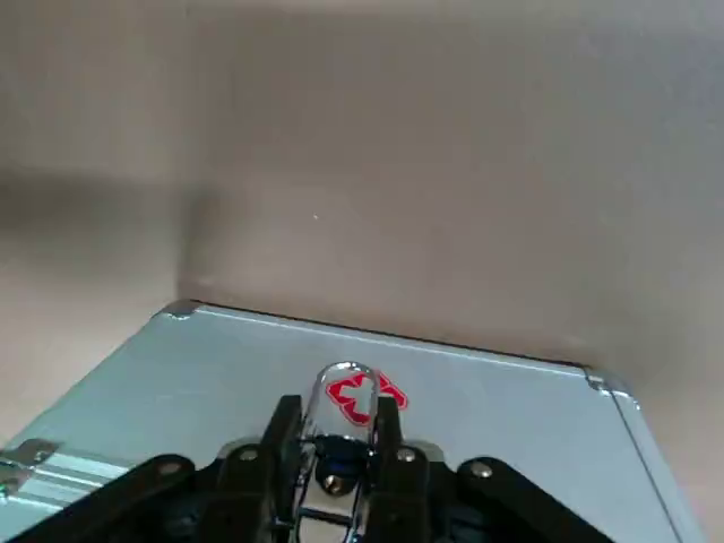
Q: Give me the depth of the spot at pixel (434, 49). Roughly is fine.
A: approximately 176 mm
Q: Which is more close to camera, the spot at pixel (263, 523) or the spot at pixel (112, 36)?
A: the spot at pixel (263, 523)
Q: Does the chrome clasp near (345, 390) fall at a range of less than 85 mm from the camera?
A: no
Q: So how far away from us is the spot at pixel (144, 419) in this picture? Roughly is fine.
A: approximately 162 mm
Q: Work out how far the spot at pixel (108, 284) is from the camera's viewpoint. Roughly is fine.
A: approximately 261 mm
